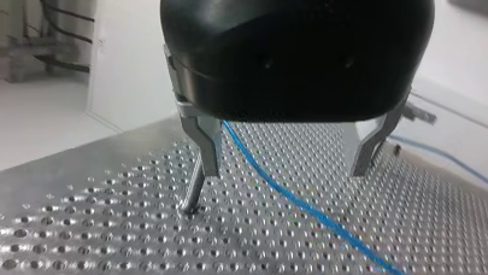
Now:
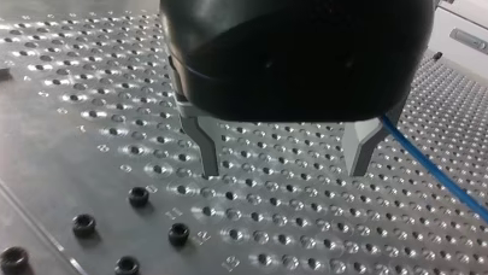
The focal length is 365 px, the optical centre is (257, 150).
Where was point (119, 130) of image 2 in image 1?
out of view
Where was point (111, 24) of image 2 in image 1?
[72, 208]
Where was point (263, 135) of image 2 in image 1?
out of view
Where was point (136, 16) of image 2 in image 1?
[100, 184]
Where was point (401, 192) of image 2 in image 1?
out of view
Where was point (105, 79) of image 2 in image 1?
out of view
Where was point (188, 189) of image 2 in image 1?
out of view
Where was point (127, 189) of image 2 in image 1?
out of view
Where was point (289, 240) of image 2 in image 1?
out of view
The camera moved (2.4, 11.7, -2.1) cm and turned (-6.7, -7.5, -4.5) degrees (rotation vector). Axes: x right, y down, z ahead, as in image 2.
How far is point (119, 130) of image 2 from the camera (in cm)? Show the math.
Same point in image 1: out of view, so can't triangulate
Estimated depth ≈ 22.8 cm
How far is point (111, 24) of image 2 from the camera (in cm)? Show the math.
Same point in image 1: (72, 208)
Lens distortion: small
With the camera's turn undone = (72, 208) rotated by (6.7, 7.5, 4.5) degrees = (128, 151)
Parallax in y = 151 - 24 = 127 px
Pixels from centre = 151 - 150 = 1 px
Depth = (focal length · move down - pixels from centre · move ahead) / parallax = (365 · 11.7 - 1 · (-2.1)) / 127 = (4270.5 - (-2.1)) / 127 = 4272.6 / 127 = 33.6 cm
